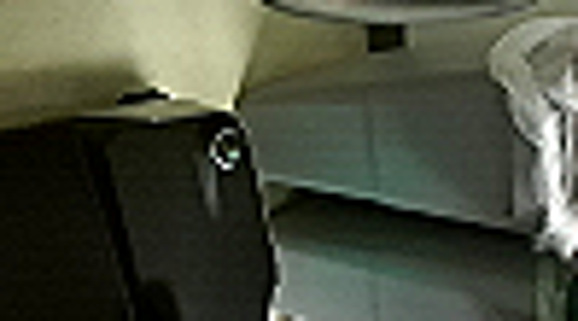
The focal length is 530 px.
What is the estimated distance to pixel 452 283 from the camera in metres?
0.85

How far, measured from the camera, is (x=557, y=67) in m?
0.68

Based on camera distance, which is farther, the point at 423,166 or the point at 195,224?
the point at 423,166

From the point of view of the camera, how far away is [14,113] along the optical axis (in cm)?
77.5

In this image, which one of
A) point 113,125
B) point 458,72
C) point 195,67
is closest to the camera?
point 113,125

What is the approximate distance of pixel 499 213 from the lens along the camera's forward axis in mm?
799

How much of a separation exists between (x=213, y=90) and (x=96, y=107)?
27.0 cm

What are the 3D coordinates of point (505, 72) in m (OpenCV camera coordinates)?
(0.274, -0.113, 0.723)

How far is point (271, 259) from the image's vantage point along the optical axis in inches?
30.92

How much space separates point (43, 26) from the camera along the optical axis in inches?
31.72

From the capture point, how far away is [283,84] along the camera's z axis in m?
1.08

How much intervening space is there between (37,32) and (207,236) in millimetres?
432

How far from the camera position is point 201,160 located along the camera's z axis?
69.9cm

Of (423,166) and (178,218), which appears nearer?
(178,218)

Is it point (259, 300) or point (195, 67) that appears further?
point (195, 67)

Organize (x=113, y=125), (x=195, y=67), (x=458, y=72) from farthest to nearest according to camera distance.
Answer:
(x=195, y=67), (x=458, y=72), (x=113, y=125)

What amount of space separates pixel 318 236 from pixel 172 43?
0.47 meters

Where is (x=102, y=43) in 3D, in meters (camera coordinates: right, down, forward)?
(-0.321, -0.202, 0.880)

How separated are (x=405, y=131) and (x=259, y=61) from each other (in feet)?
1.38

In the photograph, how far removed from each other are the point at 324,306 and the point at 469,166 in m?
0.42

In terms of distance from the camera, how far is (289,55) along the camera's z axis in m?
1.23

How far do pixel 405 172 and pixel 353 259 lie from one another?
0.20 metres

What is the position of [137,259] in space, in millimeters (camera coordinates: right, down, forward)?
(-182, 119, 619)
